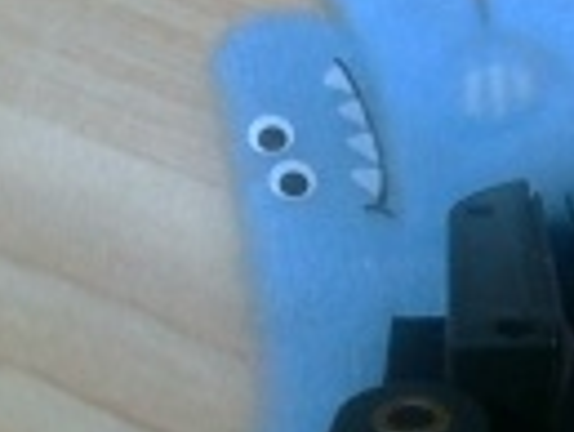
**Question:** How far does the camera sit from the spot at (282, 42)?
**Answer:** 12.9 cm

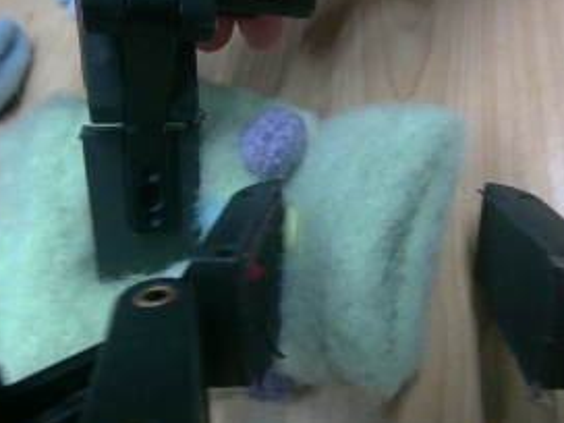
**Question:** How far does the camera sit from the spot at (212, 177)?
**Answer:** 12.2 cm

